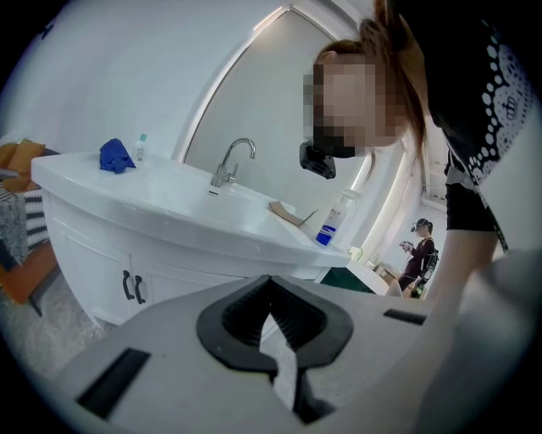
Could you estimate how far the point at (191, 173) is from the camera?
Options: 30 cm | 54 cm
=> 54 cm
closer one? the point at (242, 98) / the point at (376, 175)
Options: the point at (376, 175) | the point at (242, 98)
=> the point at (242, 98)
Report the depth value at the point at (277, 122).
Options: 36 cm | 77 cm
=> 77 cm
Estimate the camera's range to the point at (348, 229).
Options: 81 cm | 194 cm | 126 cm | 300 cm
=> 126 cm
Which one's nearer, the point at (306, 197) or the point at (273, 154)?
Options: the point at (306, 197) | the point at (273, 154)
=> the point at (273, 154)
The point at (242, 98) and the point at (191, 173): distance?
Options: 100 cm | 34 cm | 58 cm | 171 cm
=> 58 cm
